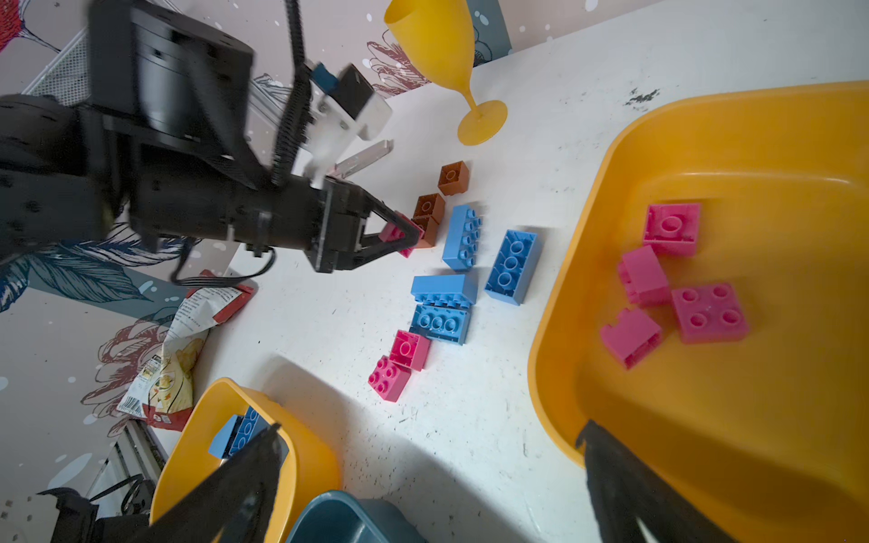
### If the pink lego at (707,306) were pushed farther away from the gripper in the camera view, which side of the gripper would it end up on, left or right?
Right.

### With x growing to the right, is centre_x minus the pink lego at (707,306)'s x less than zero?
Yes.

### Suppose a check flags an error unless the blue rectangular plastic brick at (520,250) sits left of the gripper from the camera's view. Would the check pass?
No.

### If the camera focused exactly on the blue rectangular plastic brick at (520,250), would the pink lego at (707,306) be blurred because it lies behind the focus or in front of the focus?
In front of the focus.

